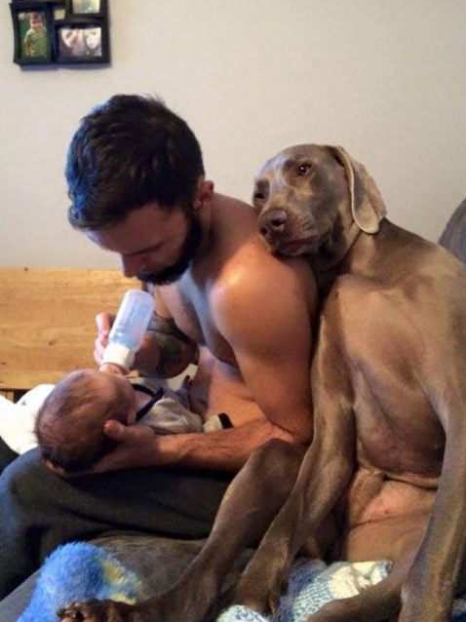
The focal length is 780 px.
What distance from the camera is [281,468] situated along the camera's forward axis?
4.77 feet

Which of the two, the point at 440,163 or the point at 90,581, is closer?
the point at 90,581

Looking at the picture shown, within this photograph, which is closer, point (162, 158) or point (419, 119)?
point (162, 158)

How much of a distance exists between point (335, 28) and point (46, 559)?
5.66ft

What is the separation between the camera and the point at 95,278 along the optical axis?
8.20 feet

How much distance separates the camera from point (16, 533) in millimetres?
1414

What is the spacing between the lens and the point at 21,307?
2.54 m

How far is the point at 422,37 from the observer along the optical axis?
2.28 metres

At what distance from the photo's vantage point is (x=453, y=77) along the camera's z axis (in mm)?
2271

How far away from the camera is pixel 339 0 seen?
2.31 metres

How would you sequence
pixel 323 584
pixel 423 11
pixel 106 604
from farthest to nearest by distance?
1. pixel 423 11
2. pixel 323 584
3. pixel 106 604

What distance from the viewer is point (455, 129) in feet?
7.49

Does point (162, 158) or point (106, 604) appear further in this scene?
point (162, 158)

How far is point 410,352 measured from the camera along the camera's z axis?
4.49 feet

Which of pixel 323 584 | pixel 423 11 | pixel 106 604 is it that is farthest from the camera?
pixel 423 11

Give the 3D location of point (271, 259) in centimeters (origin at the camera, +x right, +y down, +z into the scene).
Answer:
(7, -10, 146)

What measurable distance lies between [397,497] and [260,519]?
0.29 metres

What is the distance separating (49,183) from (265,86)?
79 centimetres

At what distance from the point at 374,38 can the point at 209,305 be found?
3.97 feet

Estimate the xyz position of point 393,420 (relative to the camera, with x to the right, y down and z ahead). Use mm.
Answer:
(295, 202, 1432)

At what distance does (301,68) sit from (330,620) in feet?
5.67

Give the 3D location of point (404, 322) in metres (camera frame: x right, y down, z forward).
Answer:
(0.30, 0.02, 1.38)

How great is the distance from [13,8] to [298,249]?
1583mm
